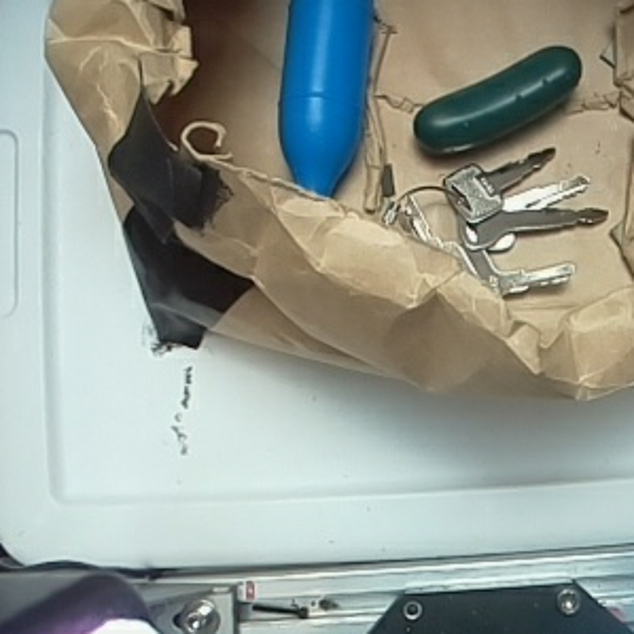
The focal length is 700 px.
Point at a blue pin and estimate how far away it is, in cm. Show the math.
Position in the image: (325, 73)
Edge pixels: (283, 75), (368, 85)
Apparent size = √((368 - 283)² + (85 - 75)²) = 86 px
Actual size ≈ 3.4 cm
Depth = focal length · actual size / apparent size = 700 · 3.4 / 86 = 27.7 cm
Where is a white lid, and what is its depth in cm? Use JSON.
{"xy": [459, 446], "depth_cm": 28.9}
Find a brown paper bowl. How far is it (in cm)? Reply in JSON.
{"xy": [397, 304], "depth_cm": 18.1}
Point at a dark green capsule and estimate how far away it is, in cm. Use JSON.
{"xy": [499, 98], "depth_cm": 28.2}
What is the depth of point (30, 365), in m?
0.293
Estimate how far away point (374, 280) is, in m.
0.181
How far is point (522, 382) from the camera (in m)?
0.187
